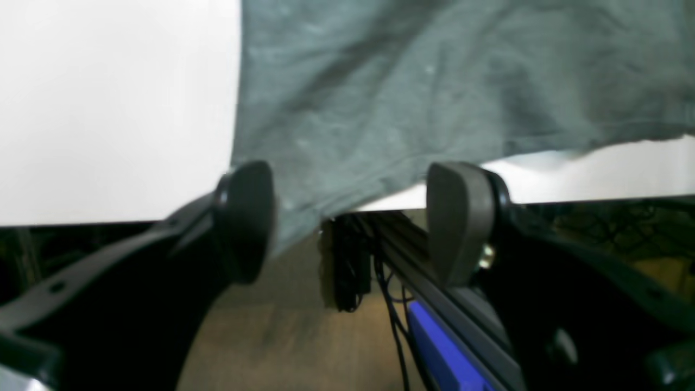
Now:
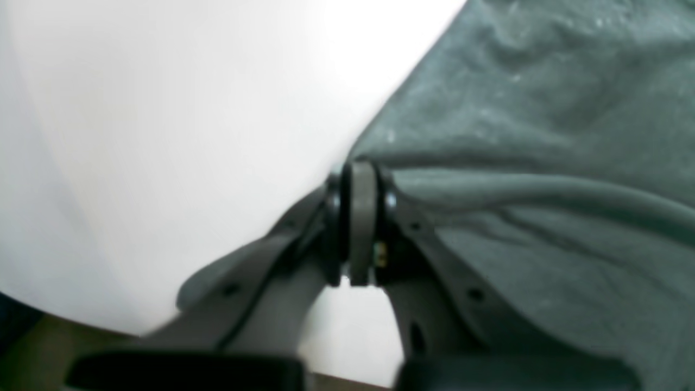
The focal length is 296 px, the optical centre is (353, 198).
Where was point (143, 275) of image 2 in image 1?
out of view
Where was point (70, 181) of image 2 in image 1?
out of view
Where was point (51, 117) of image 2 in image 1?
out of view
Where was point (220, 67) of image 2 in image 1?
out of view
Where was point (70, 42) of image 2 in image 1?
out of view
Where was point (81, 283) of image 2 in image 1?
out of view
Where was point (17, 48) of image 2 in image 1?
out of view
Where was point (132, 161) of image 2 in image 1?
out of view
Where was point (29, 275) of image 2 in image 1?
out of view
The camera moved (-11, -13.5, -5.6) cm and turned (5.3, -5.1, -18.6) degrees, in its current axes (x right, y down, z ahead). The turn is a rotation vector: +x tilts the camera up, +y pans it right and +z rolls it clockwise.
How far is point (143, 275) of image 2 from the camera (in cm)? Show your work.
Same point in image 1: out of view, so can't triangulate
Depth ≈ 16.4 cm
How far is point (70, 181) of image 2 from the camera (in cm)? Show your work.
Same point in image 1: out of view, so can't triangulate
Depth ≈ 15.3 cm
